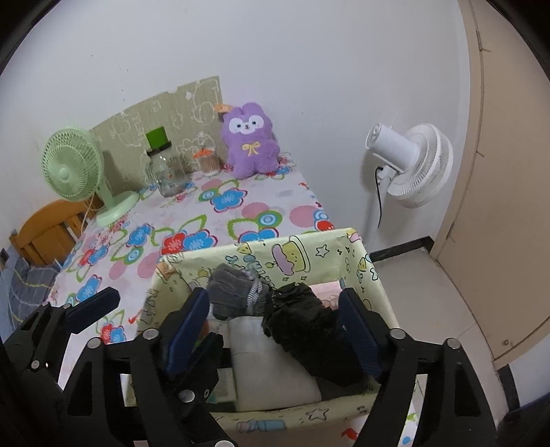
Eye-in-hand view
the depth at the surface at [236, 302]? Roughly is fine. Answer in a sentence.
That's 18 cm.
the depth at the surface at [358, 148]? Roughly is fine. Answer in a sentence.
That's 66 cm.
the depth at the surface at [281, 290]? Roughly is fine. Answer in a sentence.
That's 17 cm.
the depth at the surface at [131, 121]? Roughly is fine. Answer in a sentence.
That's 48 cm.
